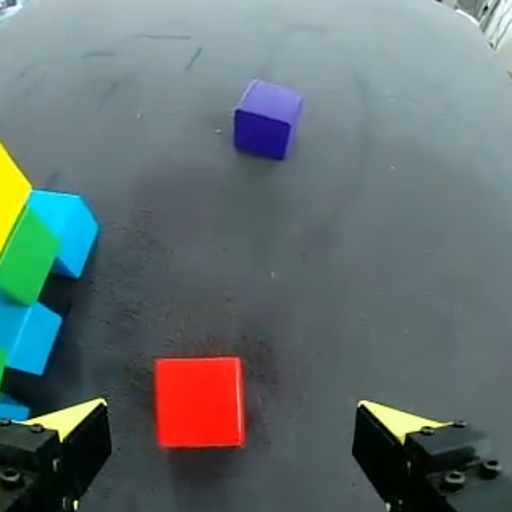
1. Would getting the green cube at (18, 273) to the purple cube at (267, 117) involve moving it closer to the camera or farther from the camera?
farther
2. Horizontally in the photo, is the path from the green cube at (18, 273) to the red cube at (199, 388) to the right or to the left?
right
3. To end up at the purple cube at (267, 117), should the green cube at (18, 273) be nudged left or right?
right
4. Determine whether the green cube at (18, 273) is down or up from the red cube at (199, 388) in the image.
up
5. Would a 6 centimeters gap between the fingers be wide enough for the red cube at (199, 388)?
Yes.
